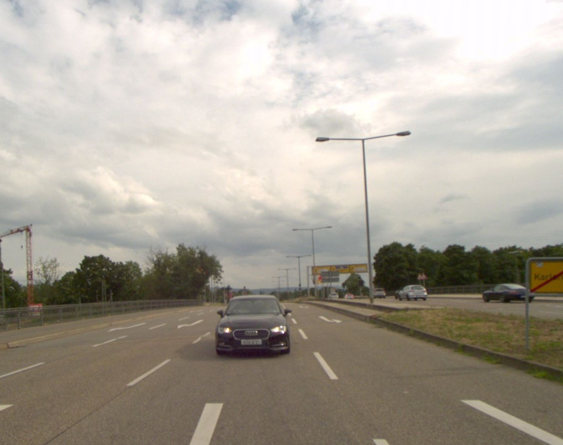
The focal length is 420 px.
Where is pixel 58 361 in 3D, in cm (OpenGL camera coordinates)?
(-593, -361, -1012)

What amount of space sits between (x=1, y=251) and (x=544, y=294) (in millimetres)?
37723

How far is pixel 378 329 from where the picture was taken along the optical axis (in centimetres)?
1570

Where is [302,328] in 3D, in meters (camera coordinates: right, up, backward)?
(0.77, -4.21, -16.66)

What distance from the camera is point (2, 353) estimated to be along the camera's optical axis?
39.9 feet

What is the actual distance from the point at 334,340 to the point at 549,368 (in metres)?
5.95

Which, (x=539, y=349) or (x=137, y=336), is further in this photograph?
(x=137, y=336)

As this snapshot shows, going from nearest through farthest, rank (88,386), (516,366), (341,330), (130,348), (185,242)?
(88,386), (516,366), (130,348), (341,330), (185,242)

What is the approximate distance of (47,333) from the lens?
16.9 meters

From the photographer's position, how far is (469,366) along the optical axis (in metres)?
8.54

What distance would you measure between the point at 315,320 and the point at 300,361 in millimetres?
11100

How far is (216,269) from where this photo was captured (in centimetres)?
6877

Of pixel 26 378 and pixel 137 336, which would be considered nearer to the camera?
pixel 26 378

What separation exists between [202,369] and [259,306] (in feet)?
14.7

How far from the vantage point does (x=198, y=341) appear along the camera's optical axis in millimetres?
13348

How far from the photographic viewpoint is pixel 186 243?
227 feet

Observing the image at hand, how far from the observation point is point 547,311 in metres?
19.8

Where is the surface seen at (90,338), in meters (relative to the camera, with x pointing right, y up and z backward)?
(-7.88, -4.66, -16.04)

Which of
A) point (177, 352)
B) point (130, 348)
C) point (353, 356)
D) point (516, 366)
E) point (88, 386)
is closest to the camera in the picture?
point (88, 386)

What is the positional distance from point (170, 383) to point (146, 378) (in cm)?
82

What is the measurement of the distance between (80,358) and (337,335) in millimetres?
8092

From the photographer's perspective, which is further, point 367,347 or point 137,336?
point 137,336

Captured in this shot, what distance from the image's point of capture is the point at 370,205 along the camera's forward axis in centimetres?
2695
